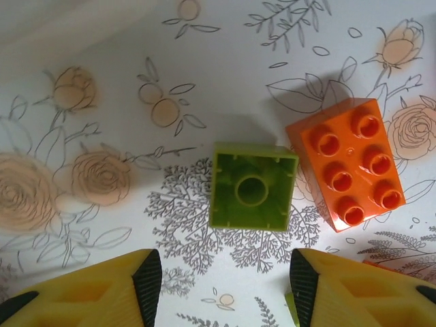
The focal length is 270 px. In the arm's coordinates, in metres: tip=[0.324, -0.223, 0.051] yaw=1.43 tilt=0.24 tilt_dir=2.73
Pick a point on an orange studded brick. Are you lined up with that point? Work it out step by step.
Orange studded brick: at (351, 171)
Going straight down, the gripper lands at: (219, 218)
Offset right in the image ≈ 0.052 m
Offset up in the image ≈ 0.027 m
Image right, in the arm's axes = (cos(yaw), sin(yaw)) = (cos(1.43), sin(1.43)) = (0.140, 0.990)
Image up, in the arm's axes = (-sin(yaw), cos(yaw)) = (-0.990, 0.140)
Move = offset right * image right + offset up * image up = 0.052 * (0.140, 0.990) + 0.027 * (-0.990, 0.140) = (-0.019, 0.055) m
Target = tip + move = (0.324, -0.223) + (-0.019, 0.055) = (0.305, -0.168) m
Distance to move = sqrt((-0.019)^2 + 0.055^2) = 0.058 m
Lined up (within 0.02 m)? 0.058 >= 0.02, so no
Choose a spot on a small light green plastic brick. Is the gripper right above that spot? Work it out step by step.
Small light green plastic brick: at (252, 187)
Going straight down, the gripper lands at: (219, 218)
Offset right in the image ≈ 0.013 m
Offset up in the image ≈ 0.020 m
Image right, in the arm's axes = (cos(yaw), sin(yaw)) = (cos(1.43), sin(1.43)) = (0.140, 0.990)
Image up, in the arm's axes = (-sin(yaw), cos(yaw)) = (-0.990, 0.140)
Move = offset right * image right + offset up * image up = 0.013 * (0.140, 0.990) + 0.020 * (-0.990, 0.140) = (-0.018, 0.016) m
Target = tip + move = (0.324, -0.223) + (-0.018, 0.016) = (0.306, -0.207) m
Distance to move = sqrt((-0.018)^2 + 0.016^2) = 0.024 m
Lined up (within 0.02 m)? 0.024 >= 0.02, so no
